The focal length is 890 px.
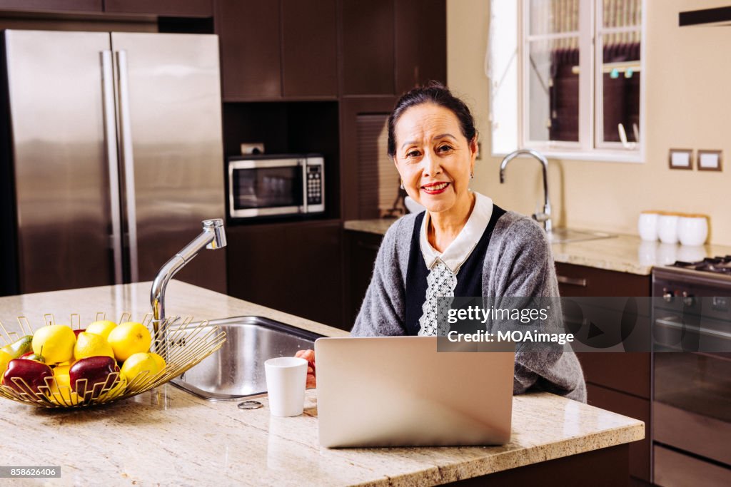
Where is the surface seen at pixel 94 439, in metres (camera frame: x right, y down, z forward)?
(-0.47, 0.34, 1.54)

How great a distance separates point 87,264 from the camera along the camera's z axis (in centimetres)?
390

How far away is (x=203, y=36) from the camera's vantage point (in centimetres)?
409

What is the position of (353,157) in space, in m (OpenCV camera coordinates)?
(-0.07, -0.46, 4.75)

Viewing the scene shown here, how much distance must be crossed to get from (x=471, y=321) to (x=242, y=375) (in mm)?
720

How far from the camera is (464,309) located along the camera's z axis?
6.60 ft

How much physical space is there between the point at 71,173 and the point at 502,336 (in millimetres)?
2609

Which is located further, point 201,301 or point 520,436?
point 201,301

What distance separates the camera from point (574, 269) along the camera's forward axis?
352cm

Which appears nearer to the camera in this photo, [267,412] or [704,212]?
[267,412]

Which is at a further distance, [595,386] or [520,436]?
[595,386]

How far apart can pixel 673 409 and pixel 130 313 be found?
1942mm

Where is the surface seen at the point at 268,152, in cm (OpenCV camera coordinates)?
(-55, -52, 502)

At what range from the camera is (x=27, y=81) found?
369cm

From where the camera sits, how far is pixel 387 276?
84.3 inches

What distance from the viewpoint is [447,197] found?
2023mm

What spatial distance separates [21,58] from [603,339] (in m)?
2.69

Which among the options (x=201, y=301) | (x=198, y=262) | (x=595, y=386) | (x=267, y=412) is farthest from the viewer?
(x=198, y=262)

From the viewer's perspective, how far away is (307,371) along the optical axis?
1.79 metres

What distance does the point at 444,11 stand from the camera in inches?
197

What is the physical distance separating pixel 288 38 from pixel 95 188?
1.28 meters

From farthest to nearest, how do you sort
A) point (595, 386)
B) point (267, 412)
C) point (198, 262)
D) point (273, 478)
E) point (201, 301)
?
point (198, 262), point (595, 386), point (201, 301), point (267, 412), point (273, 478)

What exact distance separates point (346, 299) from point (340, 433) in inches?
132
